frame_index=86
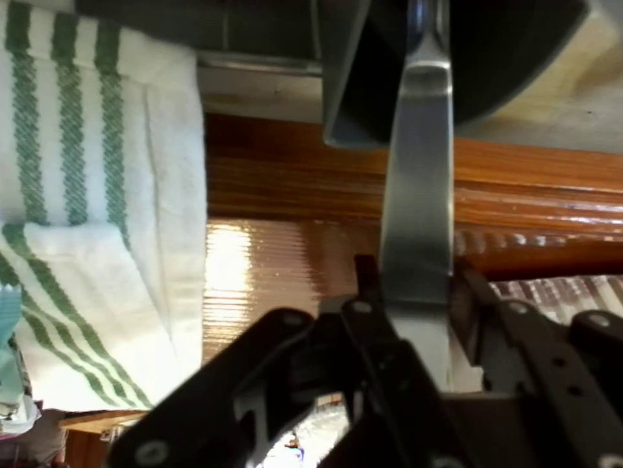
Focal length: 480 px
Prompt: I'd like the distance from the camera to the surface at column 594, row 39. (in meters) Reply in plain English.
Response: From the lens, the surface at column 594, row 39 is about 0.299 m away.

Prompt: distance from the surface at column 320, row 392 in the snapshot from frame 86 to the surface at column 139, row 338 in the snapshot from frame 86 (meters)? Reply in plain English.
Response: Between the surface at column 320, row 392 in the snapshot from frame 86 and the surface at column 139, row 338 in the snapshot from frame 86, the distance is 0.138 m.

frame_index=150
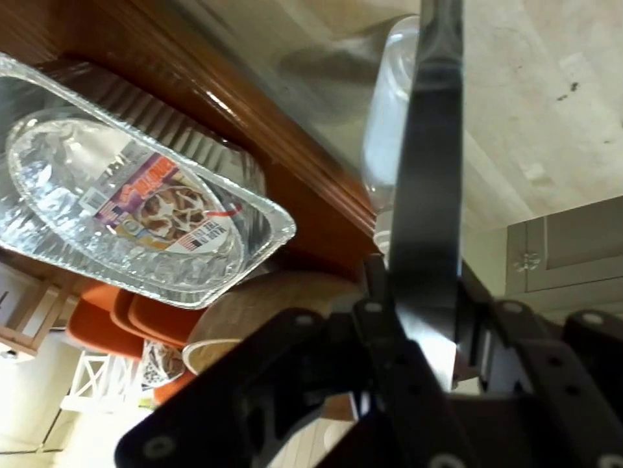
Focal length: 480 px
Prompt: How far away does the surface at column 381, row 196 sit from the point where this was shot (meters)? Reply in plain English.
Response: As far as I can tell, the surface at column 381, row 196 is 0.382 m from the camera.

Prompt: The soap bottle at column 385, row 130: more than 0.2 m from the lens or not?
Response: yes

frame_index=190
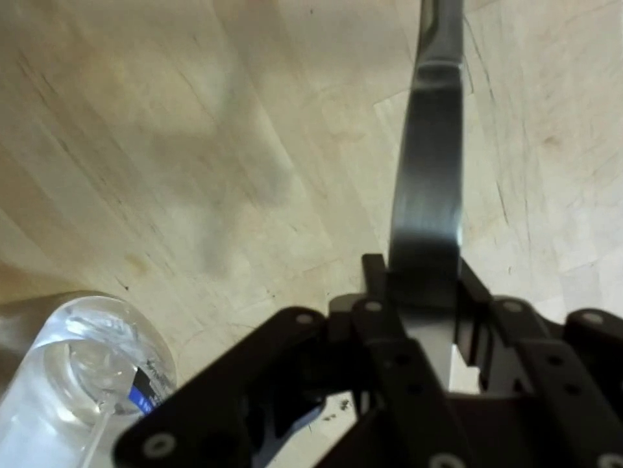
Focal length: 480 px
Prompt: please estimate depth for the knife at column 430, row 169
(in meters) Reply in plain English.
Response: In this image, the depth of the knife at column 430, row 169 is roughly 0.133 m.

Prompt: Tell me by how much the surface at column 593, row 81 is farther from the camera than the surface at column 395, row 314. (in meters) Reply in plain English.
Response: From the camera, the surface at column 593, row 81 is more distant than the surface at column 395, row 314 by 0.101 m.

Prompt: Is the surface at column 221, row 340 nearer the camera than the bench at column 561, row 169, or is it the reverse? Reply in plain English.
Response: Of the surface at column 221, row 340 and the bench at column 561, row 169, the lower depth value goes to the bench at column 561, row 169.

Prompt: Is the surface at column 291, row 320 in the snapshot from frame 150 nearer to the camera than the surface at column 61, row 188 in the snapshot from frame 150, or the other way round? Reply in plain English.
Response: Measured from the camera, the closer of the surface at column 61, row 188 in the snapshot from frame 150 and the surface at column 291, row 320 in the snapshot from frame 150 is the surface at column 291, row 320 in the snapshot from frame 150.

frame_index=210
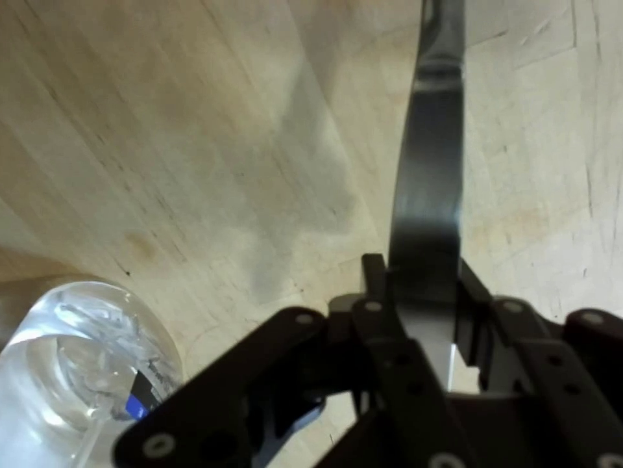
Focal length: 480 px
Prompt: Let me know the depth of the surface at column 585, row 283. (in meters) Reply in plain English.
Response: The depth at the surface at column 585, row 283 is 0.237 m.

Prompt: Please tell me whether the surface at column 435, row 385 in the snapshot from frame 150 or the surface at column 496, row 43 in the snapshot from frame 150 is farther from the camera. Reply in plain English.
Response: Out of the surface at column 435, row 385 in the snapshot from frame 150 and the surface at column 496, row 43 in the snapshot from frame 150, the one further from the camera is the surface at column 496, row 43 in the snapshot from frame 150.

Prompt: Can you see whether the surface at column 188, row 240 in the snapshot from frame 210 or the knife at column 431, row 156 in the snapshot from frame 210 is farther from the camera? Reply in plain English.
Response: Of the surface at column 188, row 240 in the snapshot from frame 210 and the knife at column 431, row 156 in the snapshot from frame 210, the camera is farther from the surface at column 188, row 240 in the snapshot from frame 210.

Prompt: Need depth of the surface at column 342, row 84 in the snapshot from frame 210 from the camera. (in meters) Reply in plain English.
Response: The camera is separated from the surface at column 342, row 84 in the snapshot from frame 210 by 0.180 m.

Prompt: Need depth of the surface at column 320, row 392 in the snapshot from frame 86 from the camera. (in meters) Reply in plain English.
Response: The depth at the surface at column 320, row 392 in the snapshot from frame 86 is 0.122 m.

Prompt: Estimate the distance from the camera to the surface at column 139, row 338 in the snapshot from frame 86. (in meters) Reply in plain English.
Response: From the lens, the surface at column 139, row 338 in the snapshot from frame 86 is about 0.230 m away.

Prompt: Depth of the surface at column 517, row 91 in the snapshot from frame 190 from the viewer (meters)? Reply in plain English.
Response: The surface at column 517, row 91 in the snapshot from frame 190 sits 0.225 m from the camera.

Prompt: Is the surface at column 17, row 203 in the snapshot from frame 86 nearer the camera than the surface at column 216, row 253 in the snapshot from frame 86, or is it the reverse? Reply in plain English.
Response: Looking at the surface at column 17, row 203 in the snapshot from frame 86 and the surface at column 216, row 253 in the snapshot from frame 86, the camera sits closer to the surface at column 17, row 203 in the snapshot from frame 86.

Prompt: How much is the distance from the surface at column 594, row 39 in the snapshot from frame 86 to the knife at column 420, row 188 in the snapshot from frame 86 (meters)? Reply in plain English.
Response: The knife at column 420, row 188 in the snapshot from frame 86 lies at a distance from the surface at column 594, row 39 in the snapshot from frame 86 of about 0.239 m.

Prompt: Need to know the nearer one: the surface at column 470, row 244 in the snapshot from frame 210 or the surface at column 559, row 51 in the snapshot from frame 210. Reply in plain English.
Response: Of the surface at column 470, row 244 in the snapshot from frame 210 and the surface at column 559, row 51 in the snapshot from frame 210, the shallower in depth is the surface at column 559, row 51 in the snapshot from frame 210.

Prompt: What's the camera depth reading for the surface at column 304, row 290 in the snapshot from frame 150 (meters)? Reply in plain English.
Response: Seen from the camera, the surface at column 304, row 290 in the snapshot from frame 150 lies at a depth of 0.491 m.

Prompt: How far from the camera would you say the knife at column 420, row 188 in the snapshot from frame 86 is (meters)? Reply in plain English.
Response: The distance between the camera and the knife at column 420, row 188 in the snapshot from frame 86 comes out to 0.146 m.

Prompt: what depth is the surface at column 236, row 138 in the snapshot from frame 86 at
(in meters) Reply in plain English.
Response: Looking through the camera, the surface at column 236, row 138 in the snapshot from frame 86 is about 0.170 m away.

